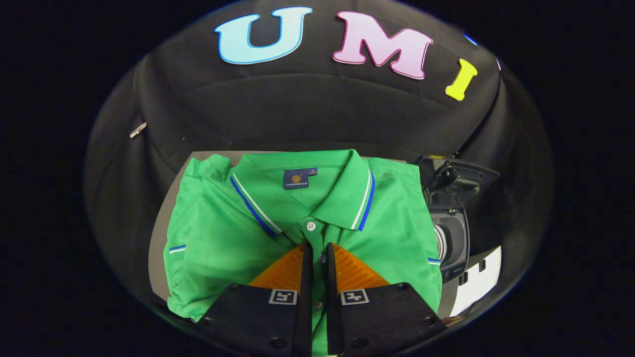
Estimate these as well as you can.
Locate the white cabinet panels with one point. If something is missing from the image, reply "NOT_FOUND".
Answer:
NOT_FOUND
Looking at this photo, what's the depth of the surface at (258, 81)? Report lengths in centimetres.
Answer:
Roughly 42.2 cm from the viewpoint.
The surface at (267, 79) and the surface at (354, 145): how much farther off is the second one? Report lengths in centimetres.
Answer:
By about 33.1 cm.
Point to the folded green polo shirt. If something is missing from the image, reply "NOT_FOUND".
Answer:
(297, 218)
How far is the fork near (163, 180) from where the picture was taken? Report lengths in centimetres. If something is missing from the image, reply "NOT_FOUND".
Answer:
NOT_FOUND
